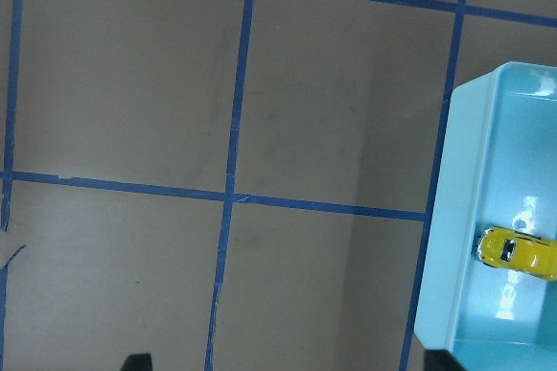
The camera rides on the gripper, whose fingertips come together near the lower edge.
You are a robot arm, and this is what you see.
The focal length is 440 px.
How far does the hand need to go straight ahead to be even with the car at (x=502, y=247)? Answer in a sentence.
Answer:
Along the gripper's pointing direction, the car at (x=502, y=247) lies ahead of the fingertips by 34.3 cm.
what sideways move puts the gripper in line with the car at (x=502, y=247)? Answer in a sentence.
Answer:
To line the gripper up with the car at (x=502, y=247), it needs to move 27.2 cm right.
